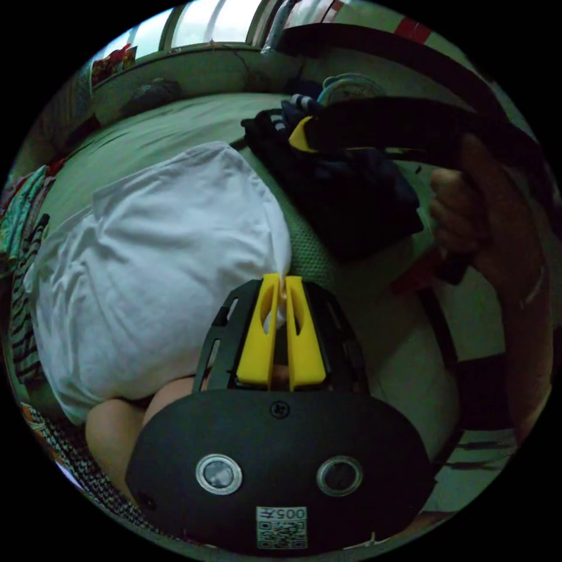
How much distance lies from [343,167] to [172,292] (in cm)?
29.1

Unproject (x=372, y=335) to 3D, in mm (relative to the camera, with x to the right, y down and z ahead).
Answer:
(608, 335, 1001)

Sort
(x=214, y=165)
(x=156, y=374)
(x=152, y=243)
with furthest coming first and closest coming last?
(x=214, y=165)
(x=152, y=243)
(x=156, y=374)

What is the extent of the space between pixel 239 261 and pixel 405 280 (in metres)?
1.23

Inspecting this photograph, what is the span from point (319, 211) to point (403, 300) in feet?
4.25

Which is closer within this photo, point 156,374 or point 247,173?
point 156,374

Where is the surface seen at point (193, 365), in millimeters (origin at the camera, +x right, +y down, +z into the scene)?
(-136, 119, 210)

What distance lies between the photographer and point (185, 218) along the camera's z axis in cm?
24.1

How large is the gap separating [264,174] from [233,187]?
0.315 ft

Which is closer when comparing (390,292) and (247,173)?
(247,173)

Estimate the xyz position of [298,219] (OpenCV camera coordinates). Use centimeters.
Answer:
(3.0, -12.7, 30.1)

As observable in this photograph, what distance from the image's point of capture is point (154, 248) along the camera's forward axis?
0.22 metres

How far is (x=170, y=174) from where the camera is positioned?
0.816 feet

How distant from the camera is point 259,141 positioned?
266mm

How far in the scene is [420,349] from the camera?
1028 millimetres

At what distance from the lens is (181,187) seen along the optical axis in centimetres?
25.6

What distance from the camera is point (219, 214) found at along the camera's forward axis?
254 millimetres

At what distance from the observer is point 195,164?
26.6 cm

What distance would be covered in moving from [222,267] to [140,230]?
0.600ft

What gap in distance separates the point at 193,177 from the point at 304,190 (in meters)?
0.23

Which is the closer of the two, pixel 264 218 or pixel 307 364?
pixel 307 364

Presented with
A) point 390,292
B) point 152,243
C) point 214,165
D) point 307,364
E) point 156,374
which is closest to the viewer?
point 307,364

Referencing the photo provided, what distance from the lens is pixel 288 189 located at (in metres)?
0.28
